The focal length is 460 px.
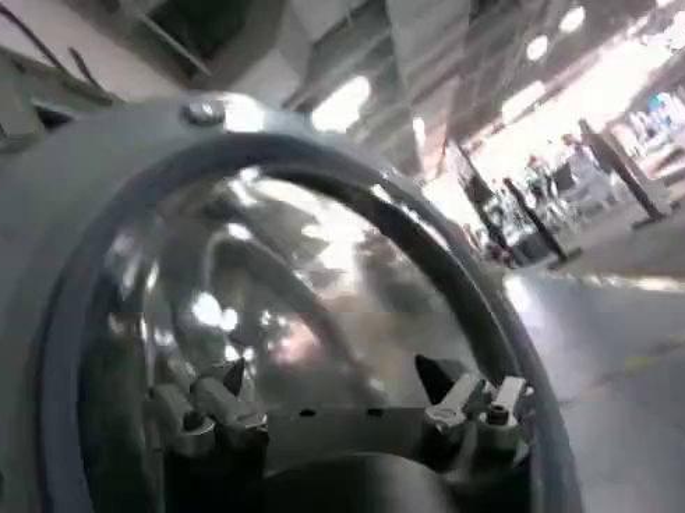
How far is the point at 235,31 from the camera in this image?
5130mm

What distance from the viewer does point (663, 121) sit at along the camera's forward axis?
553.0cm

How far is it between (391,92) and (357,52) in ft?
4.01

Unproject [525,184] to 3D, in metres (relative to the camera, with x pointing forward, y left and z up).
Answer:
(6.393, -2.458, 0.970)

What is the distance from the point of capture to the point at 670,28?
17.961 ft

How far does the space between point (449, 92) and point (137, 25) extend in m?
4.83

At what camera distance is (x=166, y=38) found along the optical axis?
431.4 centimetres

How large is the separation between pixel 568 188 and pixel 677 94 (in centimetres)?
144.8

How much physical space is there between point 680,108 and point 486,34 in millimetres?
2913

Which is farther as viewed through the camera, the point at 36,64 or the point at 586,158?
the point at 586,158

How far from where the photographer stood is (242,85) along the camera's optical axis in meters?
5.32

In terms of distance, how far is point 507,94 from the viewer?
713.8 centimetres

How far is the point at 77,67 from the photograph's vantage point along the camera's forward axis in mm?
2500

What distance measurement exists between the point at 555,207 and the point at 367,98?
3260 millimetres

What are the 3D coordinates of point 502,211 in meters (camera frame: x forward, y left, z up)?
(6.517, -2.203, 0.625)

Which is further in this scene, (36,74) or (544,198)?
(544,198)

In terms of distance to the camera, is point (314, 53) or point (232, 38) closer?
point (232, 38)

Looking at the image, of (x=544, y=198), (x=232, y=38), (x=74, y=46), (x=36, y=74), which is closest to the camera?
(x=36, y=74)

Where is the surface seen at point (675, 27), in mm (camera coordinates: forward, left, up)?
(5408, -3718, 2567)

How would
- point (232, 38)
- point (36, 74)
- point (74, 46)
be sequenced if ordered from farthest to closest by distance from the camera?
point (232, 38) > point (74, 46) > point (36, 74)

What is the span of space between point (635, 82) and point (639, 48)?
39.6cm

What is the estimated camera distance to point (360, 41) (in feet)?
20.30

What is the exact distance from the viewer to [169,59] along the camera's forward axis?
4628 millimetres
